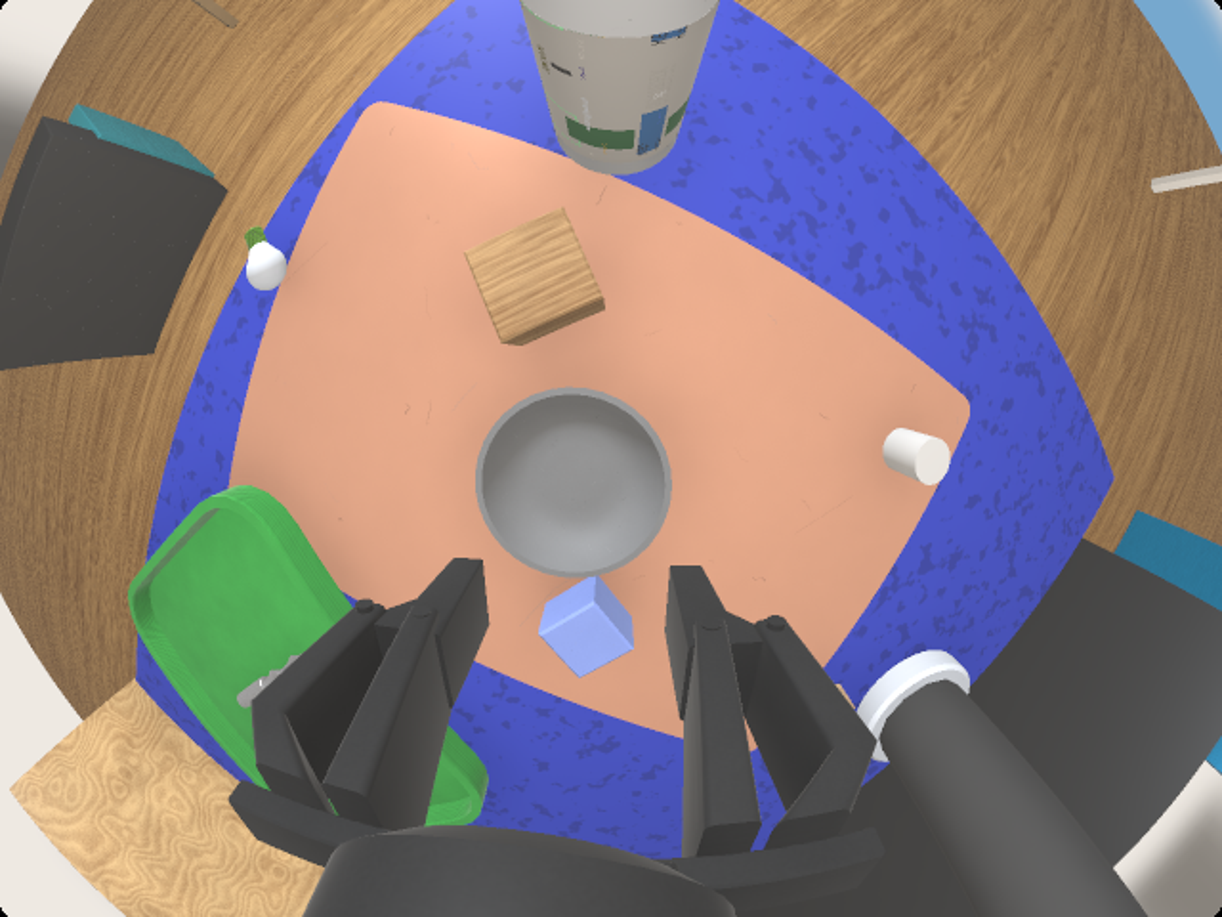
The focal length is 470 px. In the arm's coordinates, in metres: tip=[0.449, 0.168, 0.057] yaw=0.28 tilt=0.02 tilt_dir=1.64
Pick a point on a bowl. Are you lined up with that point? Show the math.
Bowl: at (573, 482)
Spot straight below the gripper: (589, 505)
Error right in the picture ≈ -0.007 m
Error up in the picture ≈ 0.010 m
Picture right, in the arm's axes = (cos(yaw), sin(yaw)) = (cos(0.28), sin(0.28)) = (0.961, 0.276)
Picture up, in the arm's axes = (-sin(yaw), cos(yaw)) = (-0.276, 0.961)
Move = error right × picture right + error up × picture up = -0.007 × (0.961, 0.276) + 0.010 × (-0.276, 0.961) = (-0.009, 0.008) m
Goal = tip + move = (0.449, 0.168) + (-0.009, 0.008) = (0.440, 0.176) m
Length of the move = √((-0.009)² + 0.008²) = 0.012 m
Lined up (within 0.02 m)? 0.012 < 0.02, so yes
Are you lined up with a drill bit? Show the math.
Drill bit: at (262, 681)
Spot straight below the gripper: (589, 505)
Error right in the picture ≈ -0.235 m
Error up in the picture ≈ -0.143 m
Picture right, in the arm's axes = (cos(yaw), sin(yaw)) = (cos(0.28), sin(0.28)) = (0.961, 0.276)
Picture up, in the arm's axes = (-sin(yaw), cos(yaw)) = (-0.276, 0.961)
Move = error right × picture right + error up × picture up = -0.235 × (0.961, 0.276) + (-0.143) × (-0.276, 0.961) = (-0.186, -0.202) m
Goal = tip + move = (0.449, 0.168) + (-0.186, -0.202) = (0.263, -0.034) m
Length of the move = √((-0.186)² + (-0.202)²) = 0.275 m
Lined up (within 0.02 m)? 0.275 ≥ 0.02, so no
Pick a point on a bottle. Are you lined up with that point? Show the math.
Bottle: at (617, 75)
Spot straight below the gripper: (589, 505)
Error right in the picture ≈ 0.009 m
Error up in the picture ≈ 0.158 m
Picture right, in the arm's axes = (cos(yaw), sin(yaw)) = (cos(0.28), sin(0.28)) = (0.961, 0.276)
Picture up, in the arm's axes = (-sin(yaw), cos(yaw)) = (-0.276, 0.961)
Move = error right × picture right + error up × picture up = 0.009 × (0.961, 0.276) + 0.158 × (-0.276, 0.961) = (-0.035, 0.154) m
Goal = tip + move = (0.449, 0.168) + (-0.035, 0.154) = (0.414, 0.322) m
Length of the move = √((-0.035)² + 0.154²) = 0.158 m
Lined up (within 0.02 m)? 0.158 ≥ 0.02, so no
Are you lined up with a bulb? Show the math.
Bulb: at (264, 262)
Spot straight below the gripper: (589, 505)
Error right in the picture ≈ -0.168 m
Error up in the picture ≈ 0.124 m
Picture right, in the arm's axes = (cos(yaw), sin(yaw)) = (cos(0.28), sin(0.28)) = (0.961, 0.276)
Picture up, in the arm's axes = (-sin(yaw), cos(yaw)) = (-0.276, 0.961)
Move = error right × picture right + error up × picture up = -0.168 × (0.961, 0.276) + 0.124 × (-0.276, 0.961) = (-0.196, 0.073) m
Goal = tip + move = (0.449, 0.168) + (-0.196, 0.073) = (0.253, 0.241) m
Length of the move = √((-0.196)² + 0.073²) = 0.209 m
Lined up (within 0.02 m)? 0.209 ≥ 0.02, so no
